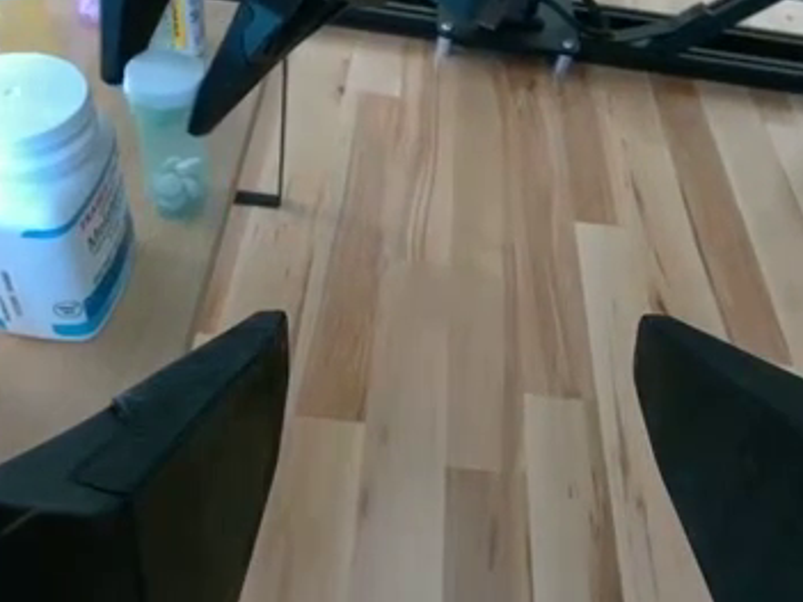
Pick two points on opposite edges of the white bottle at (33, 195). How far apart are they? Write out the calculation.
Physical span ≈ 9.0 cm
Edges: (5, 56), (62, 338)
Apparent span = √((62 - 5)² + (338 - 56)²) = 288 px
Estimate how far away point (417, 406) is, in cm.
41.2
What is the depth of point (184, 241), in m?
0.280
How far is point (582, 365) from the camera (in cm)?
44.4
